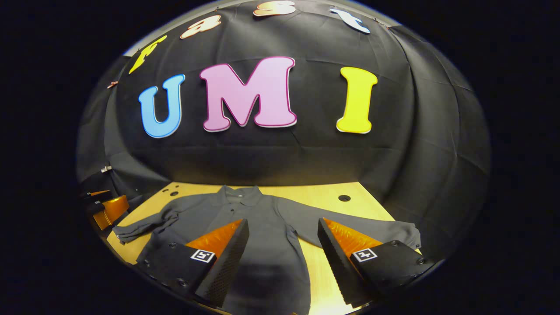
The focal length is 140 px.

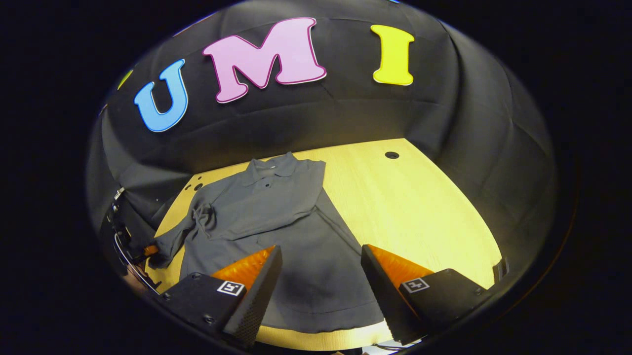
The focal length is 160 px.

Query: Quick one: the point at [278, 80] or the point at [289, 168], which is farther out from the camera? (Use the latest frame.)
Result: point at [289, 168]
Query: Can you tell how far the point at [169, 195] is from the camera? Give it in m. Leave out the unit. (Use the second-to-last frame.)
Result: 0.549
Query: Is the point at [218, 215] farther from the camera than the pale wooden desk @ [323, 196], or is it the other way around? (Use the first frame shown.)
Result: pale wooden desk @ [323, 196]
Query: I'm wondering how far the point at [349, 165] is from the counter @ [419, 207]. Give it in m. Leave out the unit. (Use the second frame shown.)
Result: 0.285
